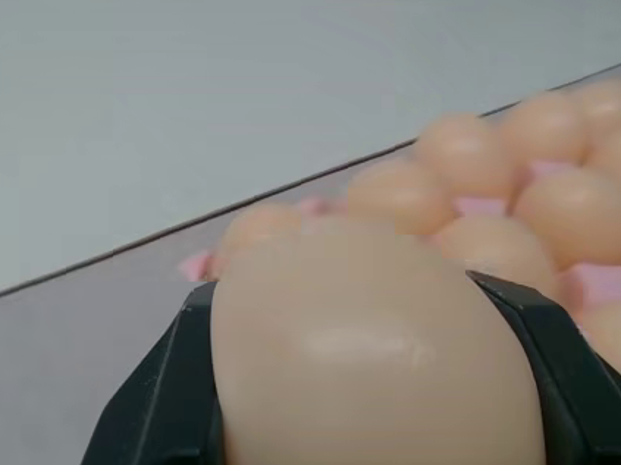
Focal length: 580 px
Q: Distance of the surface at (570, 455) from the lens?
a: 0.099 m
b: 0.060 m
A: b
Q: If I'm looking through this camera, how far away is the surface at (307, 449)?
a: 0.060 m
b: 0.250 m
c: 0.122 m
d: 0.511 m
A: a
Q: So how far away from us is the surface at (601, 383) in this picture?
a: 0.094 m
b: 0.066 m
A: b
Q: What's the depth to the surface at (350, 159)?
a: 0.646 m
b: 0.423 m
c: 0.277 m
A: c
